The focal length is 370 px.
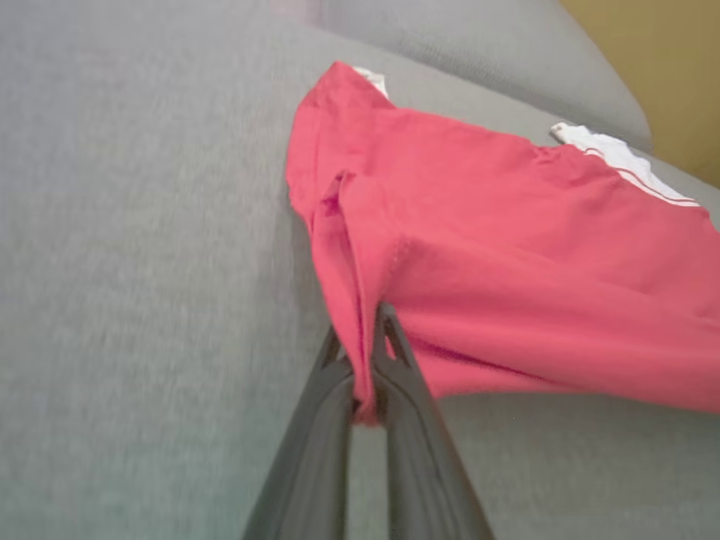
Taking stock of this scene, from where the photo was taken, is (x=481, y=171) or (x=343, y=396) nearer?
(x=343, y=396)

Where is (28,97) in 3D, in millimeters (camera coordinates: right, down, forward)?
(-167, -87, 182)

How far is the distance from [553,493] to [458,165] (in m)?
0.202

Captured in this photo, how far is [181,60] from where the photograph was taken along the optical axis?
0.233m

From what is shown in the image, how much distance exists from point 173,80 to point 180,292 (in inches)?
5.68

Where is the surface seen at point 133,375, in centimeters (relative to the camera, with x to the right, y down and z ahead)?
(-8.1, 3.8, 12.9)

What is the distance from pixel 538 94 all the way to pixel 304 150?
1.634 feet

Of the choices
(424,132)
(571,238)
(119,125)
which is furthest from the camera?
(424,132)

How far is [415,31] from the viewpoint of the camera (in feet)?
1.673

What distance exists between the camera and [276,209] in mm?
186

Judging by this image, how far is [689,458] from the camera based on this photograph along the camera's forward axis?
0.194 meters

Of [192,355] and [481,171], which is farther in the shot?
[481,171]

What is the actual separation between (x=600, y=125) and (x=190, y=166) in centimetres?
65.8

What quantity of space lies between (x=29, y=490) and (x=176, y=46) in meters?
0.252

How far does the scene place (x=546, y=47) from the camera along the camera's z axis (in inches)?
23.51

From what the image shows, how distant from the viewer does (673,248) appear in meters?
0.267

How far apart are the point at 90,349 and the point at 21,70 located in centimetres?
17.1

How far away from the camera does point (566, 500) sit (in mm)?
159

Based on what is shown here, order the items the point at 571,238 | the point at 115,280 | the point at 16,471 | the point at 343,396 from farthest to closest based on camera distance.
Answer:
the point at 571,238, the point at 115,280, the point at 16,471, the point at 343,396

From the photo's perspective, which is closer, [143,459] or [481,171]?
[143,459]

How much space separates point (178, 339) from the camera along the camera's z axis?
0.140 meters

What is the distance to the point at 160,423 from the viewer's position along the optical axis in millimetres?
124

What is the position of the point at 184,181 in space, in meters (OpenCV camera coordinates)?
(-0.085, -0.043, 0.179)
